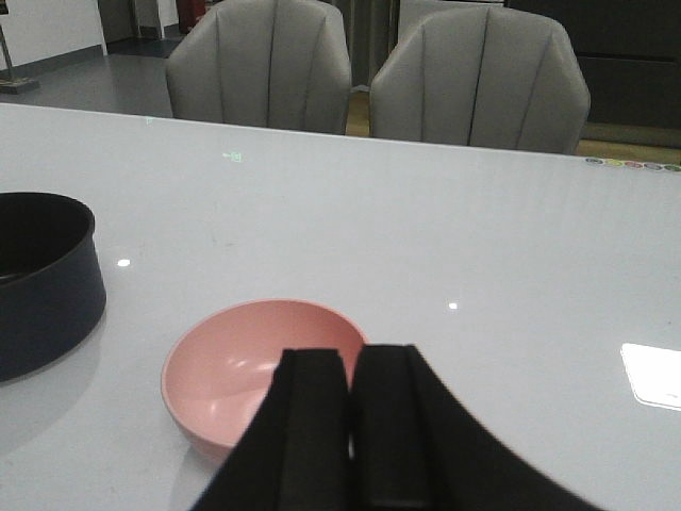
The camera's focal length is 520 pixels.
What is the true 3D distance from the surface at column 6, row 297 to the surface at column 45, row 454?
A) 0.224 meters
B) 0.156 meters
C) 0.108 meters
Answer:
C) 0.108 meters
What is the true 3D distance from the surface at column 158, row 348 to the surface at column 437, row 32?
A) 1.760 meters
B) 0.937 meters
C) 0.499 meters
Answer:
B) 0.937 meters
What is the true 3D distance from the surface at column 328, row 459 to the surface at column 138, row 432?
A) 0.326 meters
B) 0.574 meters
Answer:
A) 0.326 meters
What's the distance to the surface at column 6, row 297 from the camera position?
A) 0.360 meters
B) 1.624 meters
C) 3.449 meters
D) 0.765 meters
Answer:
A) 0.360 meters
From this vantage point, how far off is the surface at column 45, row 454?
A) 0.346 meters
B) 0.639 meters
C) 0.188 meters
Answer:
A) 0.346 meters
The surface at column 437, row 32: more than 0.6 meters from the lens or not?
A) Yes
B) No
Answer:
A) Yes
